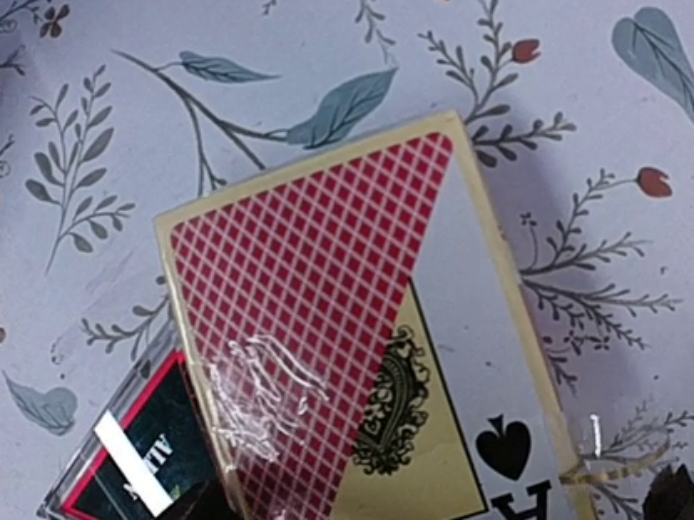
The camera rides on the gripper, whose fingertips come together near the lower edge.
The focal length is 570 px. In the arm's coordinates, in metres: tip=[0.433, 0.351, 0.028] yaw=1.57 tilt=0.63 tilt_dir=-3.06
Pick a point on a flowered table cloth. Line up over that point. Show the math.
Flowered table cloth: at (691, 32)
Spot straight below the gripper: (440, 515)
Error right in the picture ≈ 0.064 m
Error up in the picture ≈ 0.102 m
Picture right, in the arm's axes = (cos(yaw), sin(yaw)) = (cos(1.57), sin(1.57)) = (0.001, 1.000)
Picture up, in the arm's axes = (-sin(yaw), cos(yaw)) = (-1.000, 0.001)
Move = error right · picture right + error up · picture up = 0.064 · (0.001, 1.000) + 0.102 · (-1.000, 0.001) = (-0.102, 0.064) m
Goal = tip + move = (0.433, 0.351) + (-0.102, 0.064) = (0.331, 0.415) m
Length of the move = √((-0.102)² + 0.064²) = 0.120 m
Lined up before the move (within 0.02 m)? 0.120 ≥ 0.02, so no
